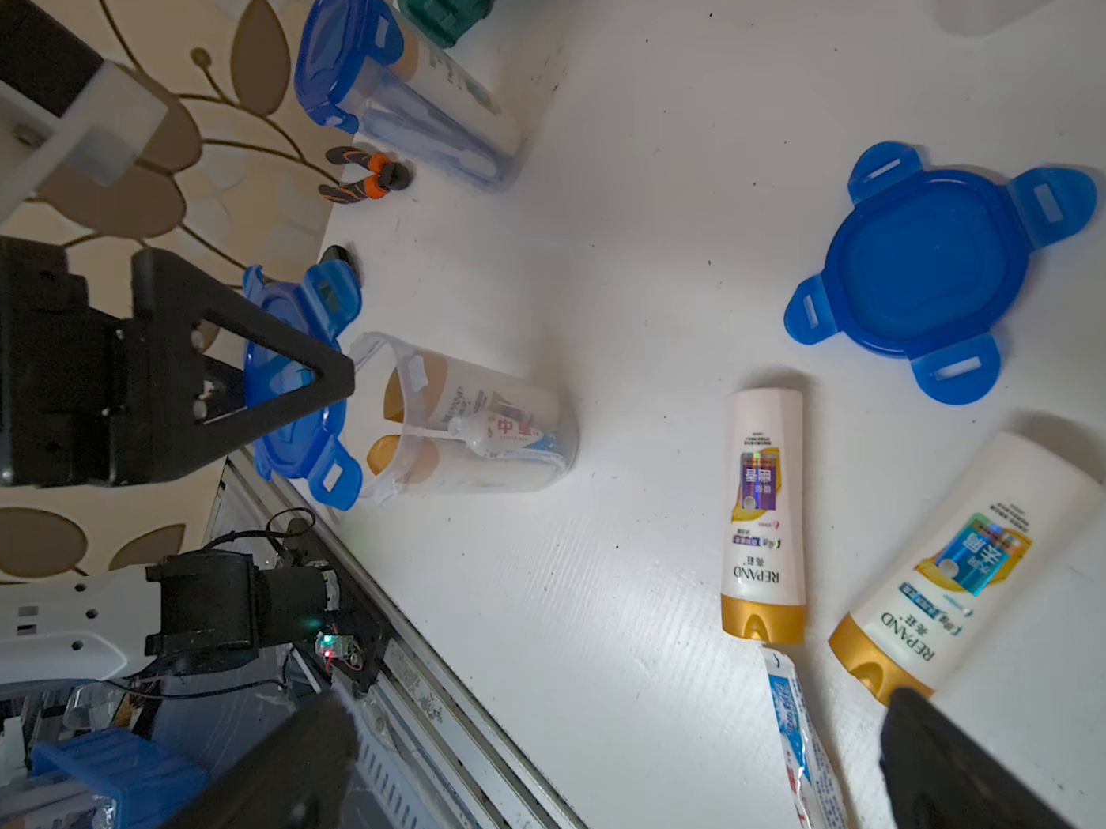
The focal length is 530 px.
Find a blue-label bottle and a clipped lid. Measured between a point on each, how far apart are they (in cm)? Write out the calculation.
Blue-label bottle: at (974, 562), depth ≈ 21.1 cm
Clipped lid: at (339, 44), depth ≈ 32.9 cm
Gap in the image plane ≈ 41.3 cm
Depth gap = 32.9 − 21.1 = 11.8 cm
Straight-line distance = √(gap in the image plane² + depth gap²) = √(41.3² + 11.8²) = 43.0 cm
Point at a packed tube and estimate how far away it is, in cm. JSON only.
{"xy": [500, 434], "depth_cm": 31.0}
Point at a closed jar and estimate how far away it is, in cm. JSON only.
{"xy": [409, 86], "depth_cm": 35.5}
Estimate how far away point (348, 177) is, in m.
0.596
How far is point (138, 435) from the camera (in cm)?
17.3
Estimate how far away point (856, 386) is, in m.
0.269
